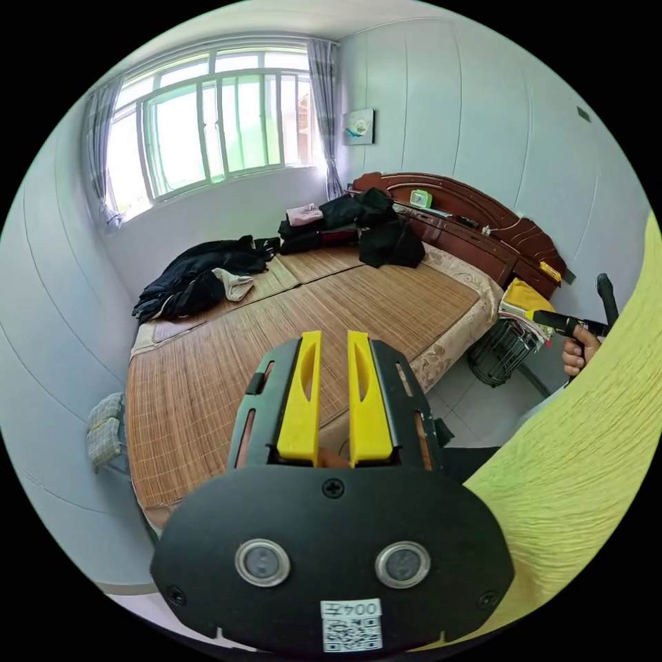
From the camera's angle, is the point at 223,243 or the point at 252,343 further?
the point at 223,243

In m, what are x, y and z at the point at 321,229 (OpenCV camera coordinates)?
(-0.092, -0.804, 1.330)

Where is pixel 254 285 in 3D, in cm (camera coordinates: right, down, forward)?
(-46.6, -30.2, 106.5)

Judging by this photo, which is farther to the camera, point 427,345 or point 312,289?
point 312,289

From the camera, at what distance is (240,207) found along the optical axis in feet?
5.603

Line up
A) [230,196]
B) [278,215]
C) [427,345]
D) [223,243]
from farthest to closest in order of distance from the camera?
[278,215] > [230,196] > [223,243] > [427,345]

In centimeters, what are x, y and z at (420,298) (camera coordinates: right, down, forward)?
(47.1, -21.1, 97.9)

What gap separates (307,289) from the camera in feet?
3.368

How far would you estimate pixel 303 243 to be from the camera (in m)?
1.333

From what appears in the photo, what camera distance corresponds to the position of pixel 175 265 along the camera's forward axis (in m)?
1.041

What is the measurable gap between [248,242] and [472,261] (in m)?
1.584

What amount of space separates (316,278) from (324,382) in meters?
0.669

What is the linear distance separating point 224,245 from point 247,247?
0.542 ft

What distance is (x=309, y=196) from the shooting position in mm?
2016

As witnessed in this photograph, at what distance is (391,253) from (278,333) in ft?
3.037

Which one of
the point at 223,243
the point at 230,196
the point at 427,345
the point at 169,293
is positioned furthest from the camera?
the point at 230,196

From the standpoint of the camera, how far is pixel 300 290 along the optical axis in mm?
1017

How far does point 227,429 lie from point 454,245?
1.671 m

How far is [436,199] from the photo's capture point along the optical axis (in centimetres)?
121.2

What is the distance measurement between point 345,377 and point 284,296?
1.841 feet

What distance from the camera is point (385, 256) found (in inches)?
48.58

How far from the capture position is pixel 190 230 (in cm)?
153.0

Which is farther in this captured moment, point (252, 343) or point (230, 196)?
point (230, 196)
